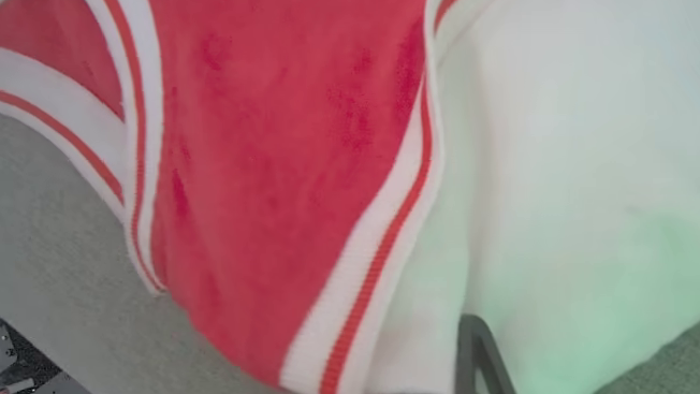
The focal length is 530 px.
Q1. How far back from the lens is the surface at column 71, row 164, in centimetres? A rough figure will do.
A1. 19 cm

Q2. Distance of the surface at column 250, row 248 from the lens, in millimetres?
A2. 125 mm

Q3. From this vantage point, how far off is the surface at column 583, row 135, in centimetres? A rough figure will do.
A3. 10 cm

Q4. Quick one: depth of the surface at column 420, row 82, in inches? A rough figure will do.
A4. 5 in

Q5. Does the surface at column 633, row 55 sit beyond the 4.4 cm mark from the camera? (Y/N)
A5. Y

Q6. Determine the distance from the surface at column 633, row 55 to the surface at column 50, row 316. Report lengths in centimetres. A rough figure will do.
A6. 20 cm

